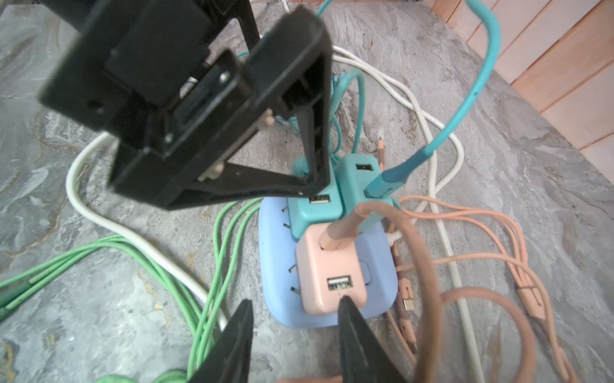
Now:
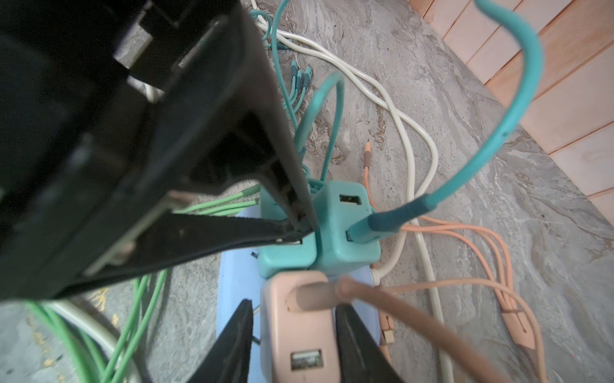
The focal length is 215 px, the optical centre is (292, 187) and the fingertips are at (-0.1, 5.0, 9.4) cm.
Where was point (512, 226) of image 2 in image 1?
[542, 215]
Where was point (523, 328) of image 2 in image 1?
[538, 302]
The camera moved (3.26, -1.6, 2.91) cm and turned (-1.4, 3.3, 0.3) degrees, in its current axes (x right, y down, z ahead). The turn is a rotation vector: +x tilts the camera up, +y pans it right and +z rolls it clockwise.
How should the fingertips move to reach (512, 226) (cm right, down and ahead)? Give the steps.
Same point in image 1: (542, 215)
Lens distortion: small
With the camera's turn undone = (542, 215) rotated by (1.4, -3.3, -0.3) degrees = (514, 207)
Parallax in y = 207 - 226 = -19 px
Pixels from centre = 207 - 187 = 20 px
Depth = (focal length × move down - pixels from centre × move ahead) / parallax = (215 × (-1.6) - 20 × 2.91) / (-19) = (-344 - 58.2) / (-19) = -402.2 / (-19) = 21.2 cm
Right of the camera ≈ 21.8 cm
Down from the camera ≈ 3.6 cm
From the fingertips = (right, down, depth) - fingertips = (21.8, 3.6, 21.2) - (-0.1, 5.0, 9.4) = (21.9, -1.4, 11.8) cm
Would the fingertips close on that exact spot? no
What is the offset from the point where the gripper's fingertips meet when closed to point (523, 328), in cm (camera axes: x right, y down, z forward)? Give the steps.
Same point in image 1: (538, 302)
Lens distortion: small
With the camera's turn undone = (538, 302) rotated by (1.4, -3.3, -0.3) degrees = (509, 288)
Parallax in y = 288 - 328 = -40 px
Pixels from centre = 288 - 187 = 101 px
Depth = (focal length × move down - pixels from centre × move ahead) / parallax = (215 × (-1.6) - 101 × 2.91) / (-40) = (-344 - 293.91) / (-40) = -637.91 / (-40) = 15.9 cm
Right of the camera ≈ 17.2 cm
Down from the camera ≈ 9.8 cm
From the fingertips = (right, down, depth) - fingertips = (17.2, 9.8, 15.9) - (-0.1, 5.0, 9.4) = (17.3, 4.8, 6.5) cm
Would the fingertips close on that exact spot? no
